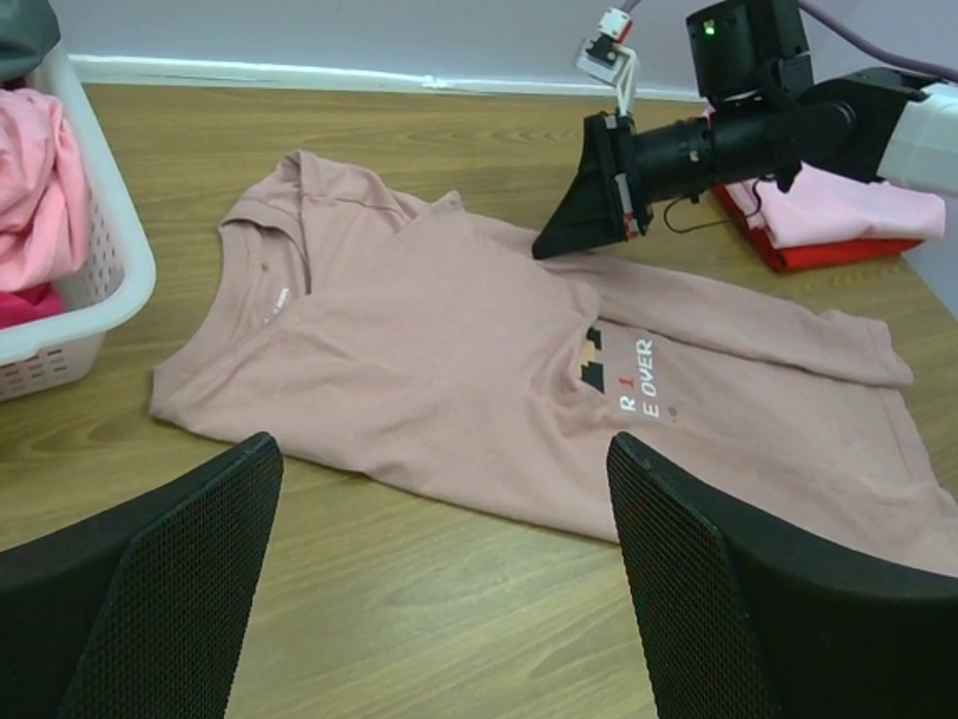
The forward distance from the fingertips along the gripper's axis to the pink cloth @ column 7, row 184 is nineteen centimetres.
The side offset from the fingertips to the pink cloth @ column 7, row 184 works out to twenty-two centimetres left.
